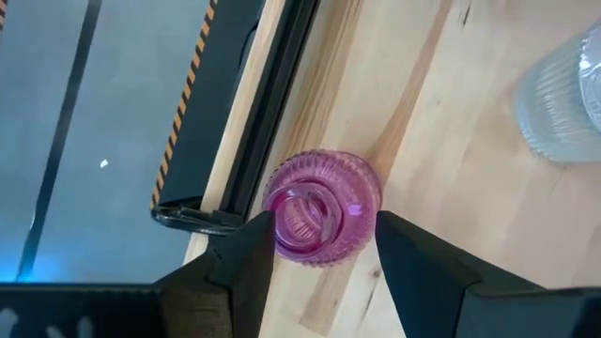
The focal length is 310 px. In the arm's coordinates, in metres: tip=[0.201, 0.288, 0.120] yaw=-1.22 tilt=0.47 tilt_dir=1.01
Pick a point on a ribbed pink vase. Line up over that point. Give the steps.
Ribbed pink vase: pixel (322, 196)
Where the gripper would land: (343, 215)
Error right in the image ~ -0.009 m
Error up in the image ~ 0.008 m
Image right, in the arm's axes = (cos(yaw), sin(yaw)) = (cos(-1.22), sin(-1.22)) = (0.344, -0.939)
Image up, in the arm's axes = (-sin(yaw), cos(yaw)) = (0.939, 0.344)
Move = error right * image right + error up * image up = -0.009 * (0.344, -0.939) + 0.008 * (0.939, 0.344) = (0.004, 0.011) m
New position = tip + move = (0.201, 0.288) + (0.004, 0.011) = (0.205, 0.299) m
Distance to move = sqrt(0.004**2 + 0.011**2) = 0.012 m
Lined up before moving (within 0.02 m)? 0.012 < 0.02, so yes
